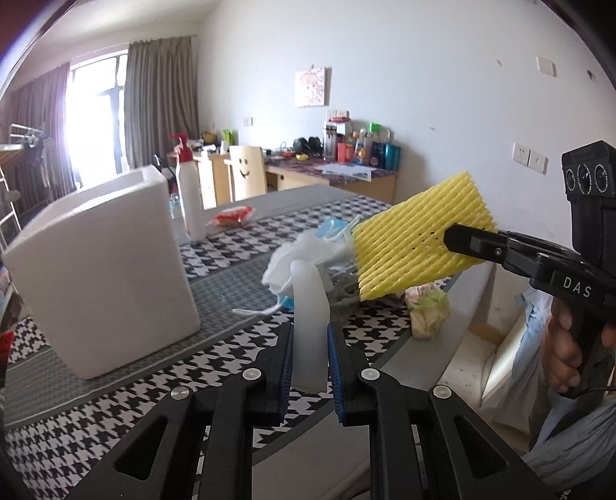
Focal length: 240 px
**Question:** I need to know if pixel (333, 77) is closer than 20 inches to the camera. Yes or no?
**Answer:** no

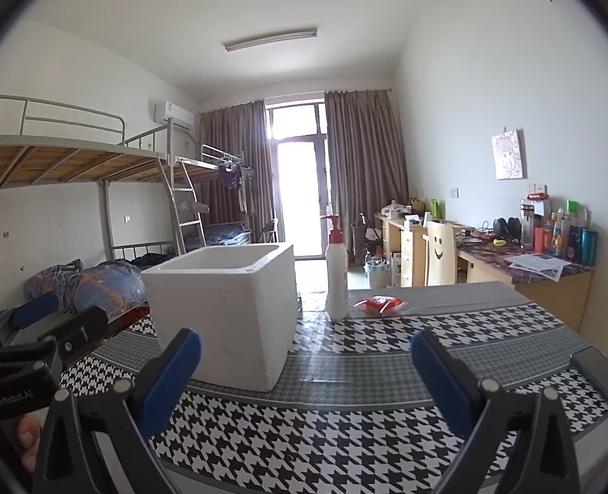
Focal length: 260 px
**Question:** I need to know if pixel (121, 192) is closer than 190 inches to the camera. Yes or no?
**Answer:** yes

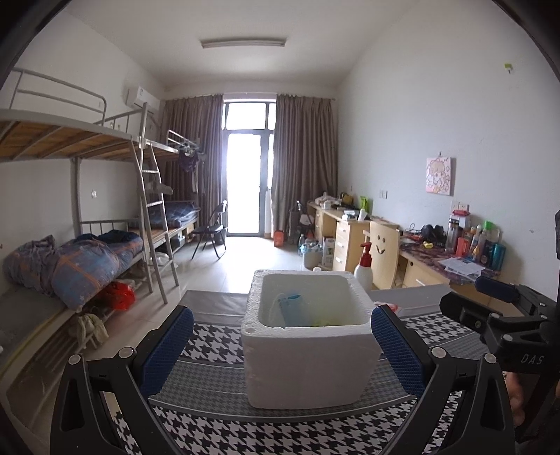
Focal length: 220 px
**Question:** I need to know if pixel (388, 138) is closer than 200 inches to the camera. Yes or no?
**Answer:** yes

